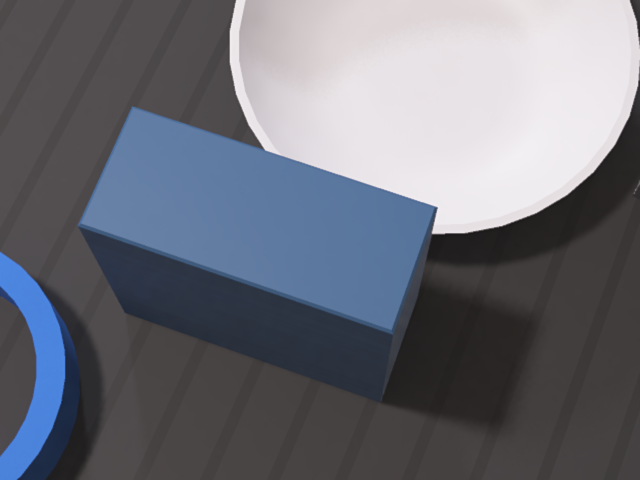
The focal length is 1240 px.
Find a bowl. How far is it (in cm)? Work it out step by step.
Location: (441, 95)
Opposite edges: (246, 117), (628, 117)
Size in pixels = 628 − 246 = 382 px
True size ≈ 12.5 cm
Distance from the camera = focal length × true size ÷ size in pixels = 1240 × 12.5 ÷ 382 = 40.6 cm
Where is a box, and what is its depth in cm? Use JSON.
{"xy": [258, 251], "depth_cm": 32.9}
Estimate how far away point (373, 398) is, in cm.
39.7
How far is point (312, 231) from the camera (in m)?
0.331
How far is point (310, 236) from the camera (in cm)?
33.1
